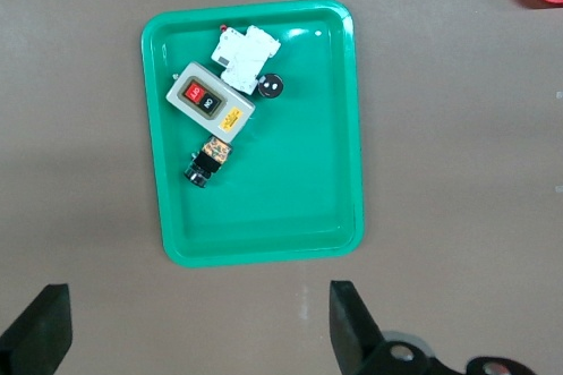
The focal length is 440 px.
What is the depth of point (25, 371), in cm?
11.8
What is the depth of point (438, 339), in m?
0.62
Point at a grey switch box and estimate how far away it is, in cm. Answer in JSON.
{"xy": [210, 99], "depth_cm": 52.9}
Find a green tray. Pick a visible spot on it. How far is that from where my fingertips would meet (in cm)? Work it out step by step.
Where the fingertips would meet: pixel (202, 291), depth ≈ 16.4 cm
Green tray: pixel (317, 187), depth ≈ 59.3 cm
Forward = object depth - fingertip depth = 59.3 - 16.4 = 42.9 cm
Right of the fingertips ≈ 12.8 cm
Down from the fingertips ≈ 2.2 cm
Total distance = √(forward² + right² + down²) = √(42.9² + 12.8² + 2.2²) = 44.8 cm
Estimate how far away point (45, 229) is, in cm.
60.8
